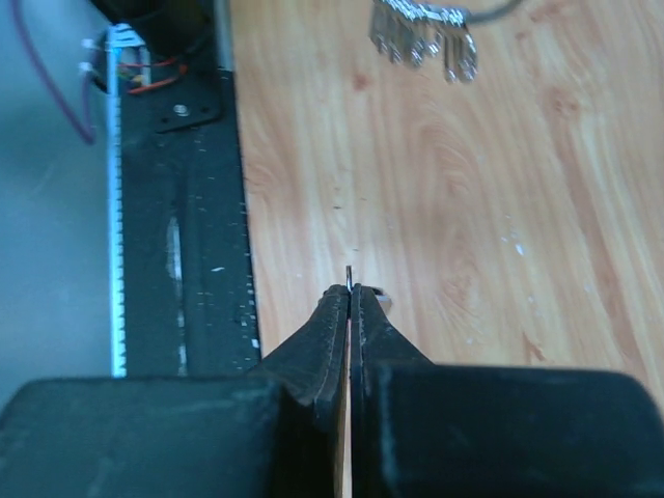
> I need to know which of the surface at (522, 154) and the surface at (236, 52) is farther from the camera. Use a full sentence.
Looking at the surface at (522, 154) and the surface at (236, 52), the one further back is the surface at (236, 52).
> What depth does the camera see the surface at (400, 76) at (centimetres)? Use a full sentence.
The camera is separated from the surface at (400, 76) by 39 cm.
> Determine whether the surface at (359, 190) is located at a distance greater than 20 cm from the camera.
yes
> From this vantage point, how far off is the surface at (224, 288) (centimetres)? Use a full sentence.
Seen from the camera, the surface at (224, 288) lies at a depth of 37 cm.
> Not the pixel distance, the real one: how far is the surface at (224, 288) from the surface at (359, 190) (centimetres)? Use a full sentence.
The distance of the surface at (224, 288) from the surface at (359, 190) is about 14 cm.
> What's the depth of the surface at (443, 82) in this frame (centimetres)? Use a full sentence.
From the look of it, the surface at (443, 82) is 37 cm from the camera.
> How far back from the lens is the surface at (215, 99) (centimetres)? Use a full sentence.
The distance between the lens and the surface at (215, 99) is 41 cm.
